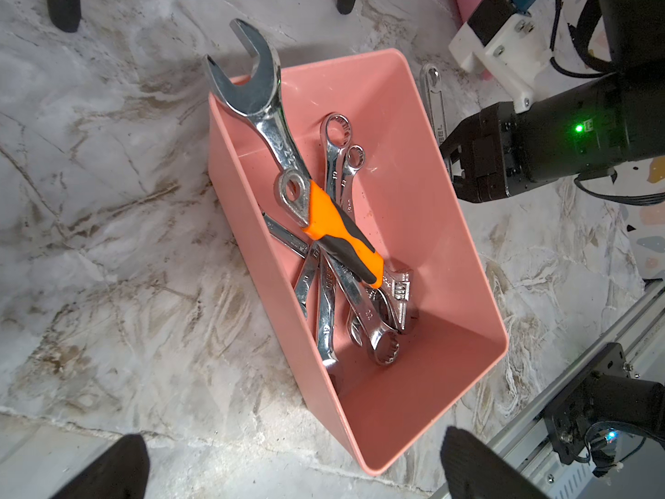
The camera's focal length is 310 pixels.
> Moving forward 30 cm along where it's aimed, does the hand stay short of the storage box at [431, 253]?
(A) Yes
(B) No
B
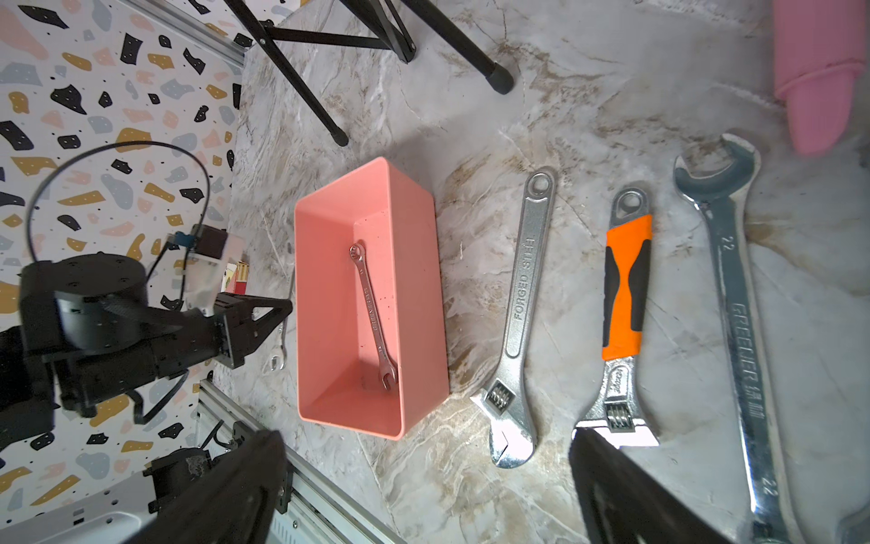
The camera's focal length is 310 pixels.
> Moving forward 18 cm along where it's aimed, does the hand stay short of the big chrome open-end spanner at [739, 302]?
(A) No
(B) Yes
A
